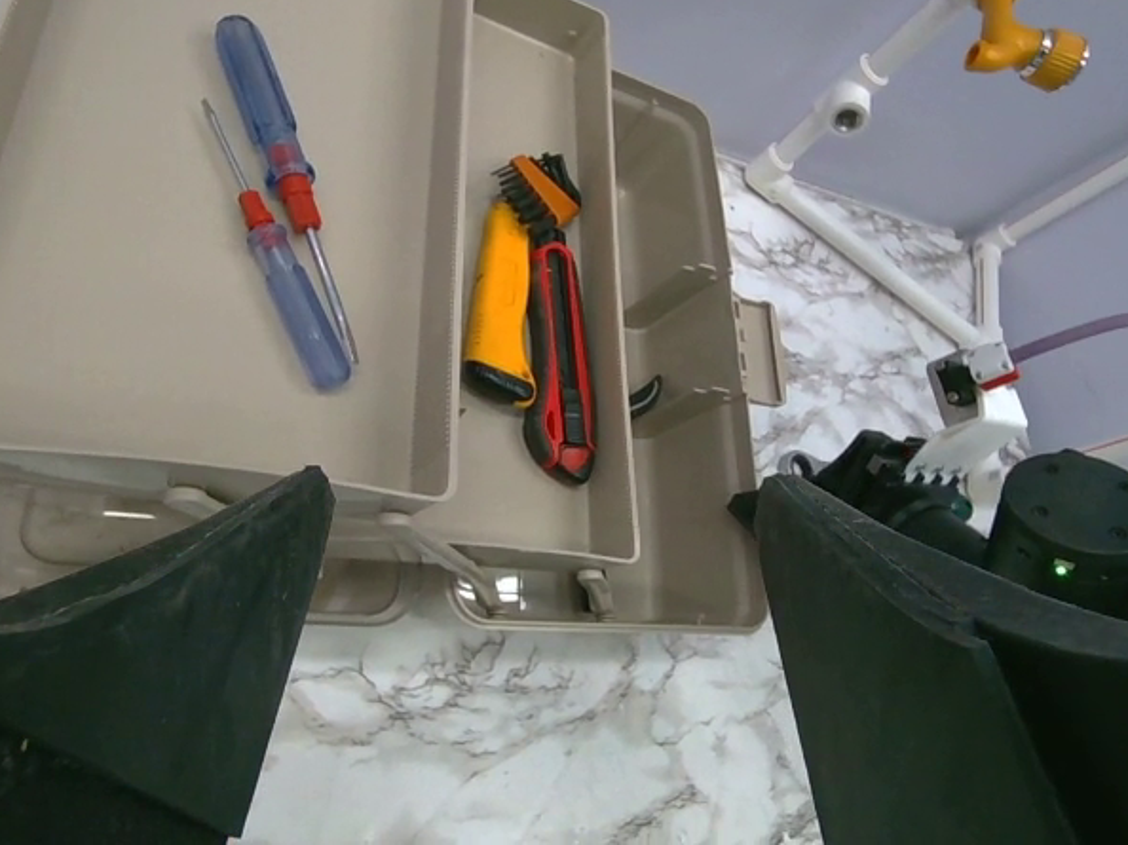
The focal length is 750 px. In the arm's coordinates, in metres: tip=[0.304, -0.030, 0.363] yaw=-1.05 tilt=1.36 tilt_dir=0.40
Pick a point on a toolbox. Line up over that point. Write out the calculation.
Toolbox: pixel (139, 397)
Spot straight below the gripper: (353, 613)
Offset right in the image: about -0.084 m
Offset up in the image: about 0.066 m
Image right, in the arm's axes = (cos(yaw), sin(yaw)) = (cos(-1.05), sin(-1.05)) = (0.498, -0.867)
Image up, in the arm's axes = (-sin(yaw), cos(yaw)) = (0.867, 0.498)
Move = offset right * image right + offset up * image up = -0.084 * (0.498, -0.867) + 0.066 * (0.867, 0.498) = (0.015, 0.106) m
Target = tip + move = (0.304, -0.030) + (0.015, 0.106) = (0.319, 0.076) m
Distance to move = sqrt(0.015^2 + 0.106^2) = 0.107 m
Lined up already (within 0.02 m)? 0.107 >= 0.02, so no
